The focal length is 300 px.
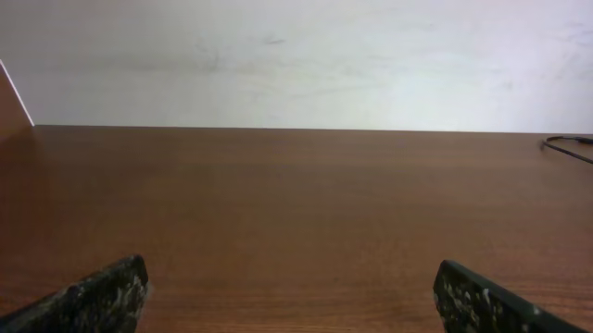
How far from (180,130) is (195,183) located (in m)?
0.219

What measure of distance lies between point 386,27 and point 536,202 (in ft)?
1.196

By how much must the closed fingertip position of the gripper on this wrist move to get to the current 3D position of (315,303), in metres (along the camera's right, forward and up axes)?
(0.018, 0.183, -0.093)

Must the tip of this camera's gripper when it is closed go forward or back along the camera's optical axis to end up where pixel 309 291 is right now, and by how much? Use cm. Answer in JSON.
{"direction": "forward", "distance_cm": 19.4}

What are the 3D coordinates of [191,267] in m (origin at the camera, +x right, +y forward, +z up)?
(-0.110, 0.313, -0.105)

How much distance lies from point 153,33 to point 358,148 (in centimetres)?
43.0

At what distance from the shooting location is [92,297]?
2.67 inches

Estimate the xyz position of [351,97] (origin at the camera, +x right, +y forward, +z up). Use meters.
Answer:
(0.108, 0.598, 0.139)

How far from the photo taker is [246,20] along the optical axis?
53.1 centimetres

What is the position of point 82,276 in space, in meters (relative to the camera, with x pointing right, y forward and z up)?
(-0.219, 0.302, -0.111)

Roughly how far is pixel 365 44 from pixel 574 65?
396mm

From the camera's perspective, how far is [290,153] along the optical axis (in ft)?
1.771

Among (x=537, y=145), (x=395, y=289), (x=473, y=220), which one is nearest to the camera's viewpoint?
(x=395, y=289)

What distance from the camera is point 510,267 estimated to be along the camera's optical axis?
1.037 ft

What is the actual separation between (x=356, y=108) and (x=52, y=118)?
64.4 cm

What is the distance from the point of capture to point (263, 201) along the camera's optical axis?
16.33 inches

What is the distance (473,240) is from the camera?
350 millimetres

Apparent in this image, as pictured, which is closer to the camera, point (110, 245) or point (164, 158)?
point (110, 245)

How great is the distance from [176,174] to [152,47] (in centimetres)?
26.2

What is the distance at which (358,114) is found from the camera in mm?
616

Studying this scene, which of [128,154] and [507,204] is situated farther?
[128,154]

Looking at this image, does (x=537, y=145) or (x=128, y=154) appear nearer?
(x=128, y=154)

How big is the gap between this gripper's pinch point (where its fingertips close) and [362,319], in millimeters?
207

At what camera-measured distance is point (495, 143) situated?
582 mm

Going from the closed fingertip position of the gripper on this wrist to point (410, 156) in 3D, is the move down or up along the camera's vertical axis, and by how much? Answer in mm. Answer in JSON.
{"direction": "up", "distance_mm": 52}

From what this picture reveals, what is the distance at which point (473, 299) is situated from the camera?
78 mm

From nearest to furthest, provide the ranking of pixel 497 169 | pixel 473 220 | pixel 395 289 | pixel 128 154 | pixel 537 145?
pixel 395 289 → pixel 473 220 → pixel 497 169 → pixel 128 154 → pixel 537 145
